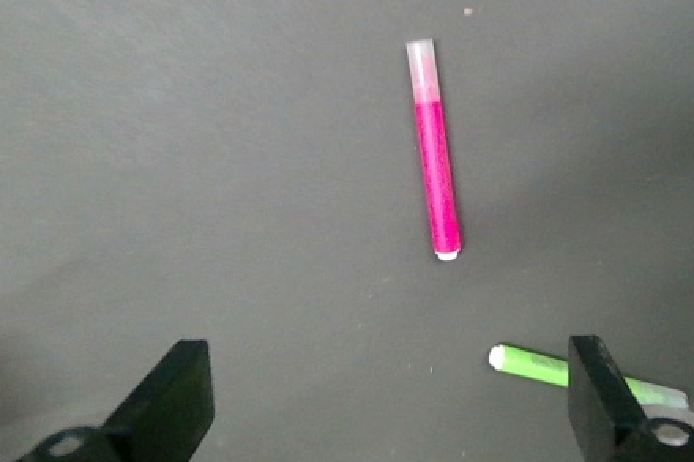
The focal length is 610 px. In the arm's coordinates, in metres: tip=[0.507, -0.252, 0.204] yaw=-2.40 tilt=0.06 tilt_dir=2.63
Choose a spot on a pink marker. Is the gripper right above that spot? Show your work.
Pink marker: pixel (437, 178)
Spot straight below the gripper: (407, 198)
Offset right in the image ≈ 0.018 m
Offset up in the image ≈ 0.015 m
Image right, in the arm's axes = (cos(yaw), sin(yaw)) = (cos(-2.40), sin(-2.40)) = (-0.737, -0.675)
Image up, in the arm's axes = (-sin(yaw), cos(yaw)) = (0.675, -0.737)
Move = offset right · image right + offset up · image up = 0.018 · (-0.737, -0.675) + 0.015 · (0.675, -0.737) = (-0.003, -0.023) m
Goal = tip + move = (0.507, -0.252) + (-0.003, -0.023) = (0.504, -0.275) m
Length of the move = √((-0.003)² + (-0.023)²) = 0.023 m
Lined up (within 0.02 m)? 0.023 ≥ 0.02, so no
